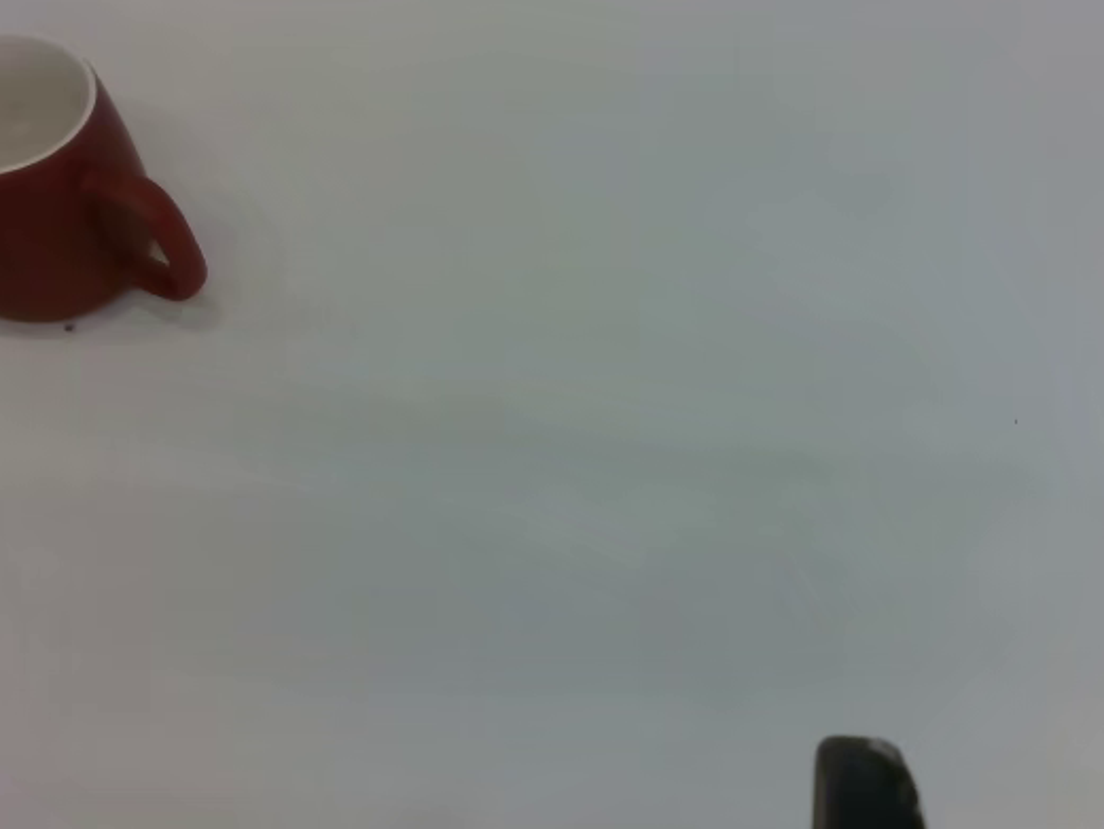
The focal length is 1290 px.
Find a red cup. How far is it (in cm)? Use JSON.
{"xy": [49, 189], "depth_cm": 48.4}
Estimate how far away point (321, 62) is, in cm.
64.3
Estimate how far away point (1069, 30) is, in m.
0.693
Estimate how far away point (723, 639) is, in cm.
50.0
